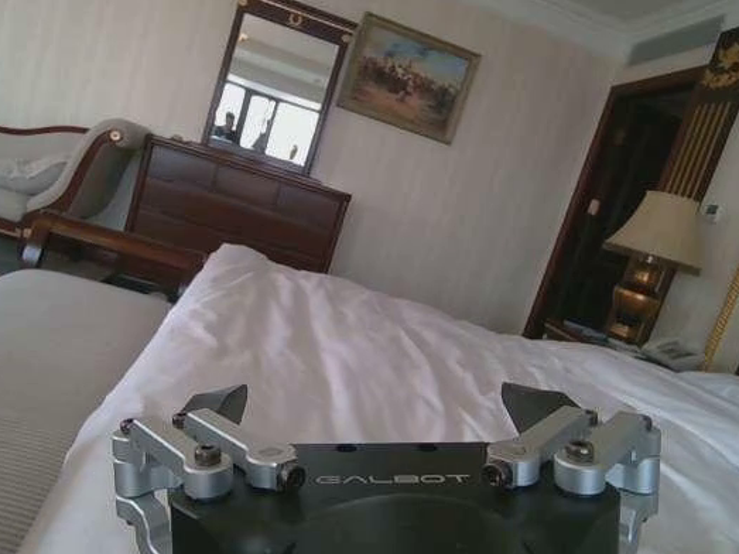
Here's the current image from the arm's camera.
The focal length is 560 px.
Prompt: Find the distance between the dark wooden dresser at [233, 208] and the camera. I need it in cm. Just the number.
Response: 299.7

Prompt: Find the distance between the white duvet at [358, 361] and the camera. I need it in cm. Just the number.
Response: 93.3

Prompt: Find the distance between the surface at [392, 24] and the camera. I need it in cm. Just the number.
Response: 343.6

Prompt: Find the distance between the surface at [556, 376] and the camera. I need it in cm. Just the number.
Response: 144.4

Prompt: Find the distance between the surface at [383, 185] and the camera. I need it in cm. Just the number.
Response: 363.9

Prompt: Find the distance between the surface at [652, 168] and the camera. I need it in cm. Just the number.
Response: 357.5

